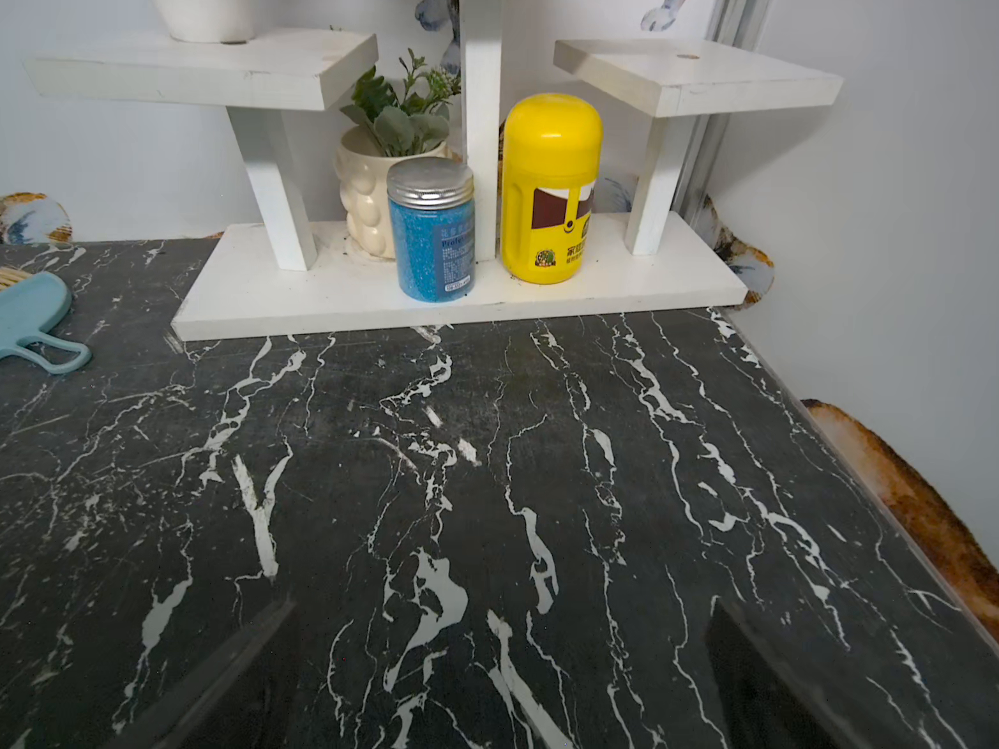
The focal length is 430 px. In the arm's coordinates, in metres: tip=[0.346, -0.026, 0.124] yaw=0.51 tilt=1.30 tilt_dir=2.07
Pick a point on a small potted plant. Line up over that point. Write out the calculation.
Small potted plant: at (400, 129)
Where the gripper would land: (497, 739)
Gap right in the picture ≈ -0.087 m
Gap up in the picture ≈ 0.325 m
Picture right, in the arm's axes = (cos(yaw), sin(yaw)) = (cos(0.51), sin(0.51)) = (0.873, 0.488)
Picture up, in the arm's axes = (-sin(yaw), cos(yaw)) = (-0.488, 0.873)
Move = gap right × picture right + gap up × picture up = -0.087 × (0.873, 0.488) + 0.325 × (-0.488, 0.873) = (-0.235, 0.241) m
Goal = tip + move = (0.346, -0.026) + (-0.235, 0.241) = (0.111, 0.215) m
Distance to move = √((-0.235)² + 0.241²) = 0.337 m
Lined up before moving (within 0.02 m)? 0.337 ≥ 0.02, so no
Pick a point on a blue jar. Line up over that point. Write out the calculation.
Blue jar: at (430, 186)
Where the gripper would land: (497, 739)
Gap right in the picture ≈ -0.056 m
Gap up in the picture ≈ 0.260 m
Picture right, in the arm's axes = (cos(yaw), sin(yaw)) = (cos(0.51), sin(0.51)) = (0.873, 0.488)
Picture up, in the arm's axes = (-sin(yaw), cos(yaw)) = (-0.488, 0.873)
Move = gap right × picture right + gap up × picture up = -0.056 × (0.873, 0.488) + 0.260 × (-0.488, 0.873) = (-0.176, 0.200) m
Goal = tip + move = (0.346, -0.026) + (-0.176, 0.200) = (0.170, 0.174) m
Distance to move = √((-0.176)² + 0.200²) = 0.266 m
Lined up before moving (within 0.02 m)? 0.266 ≥ 0.02, so no
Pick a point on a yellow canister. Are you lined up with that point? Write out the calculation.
Yellow canister: at (553, 124)
Where the gripper would land: (497, 739)
Gap right in the picture ≈ 0.026 m
Gap up in the picture ≈ 0.290 m
Picture right, in the arm's axes = (cos(yaw), sin(yaw)) = (cos(0.51), sin(0.51)) = (0.873, 0.488)
Picture up, in the arm's axes = (-sin(yaw), cos(yaw)) = (-0.488, 0.873)
Move = gap right × picture right + gap up × picture up = 0.026 × (0.873, 0.488) + 0.290 × (-0.488, 0.873) = (-0.119, 0.266) m
Goal = tip + move = (0.346, -0.026) + (-0.119, 0.266) = (0.227, 0.240) m
Distance to move = √((-0.119)² + 0.266²) = 0.291 m
Lined up (within 0.02 m)? 0.291 ≥ 0.02, so no
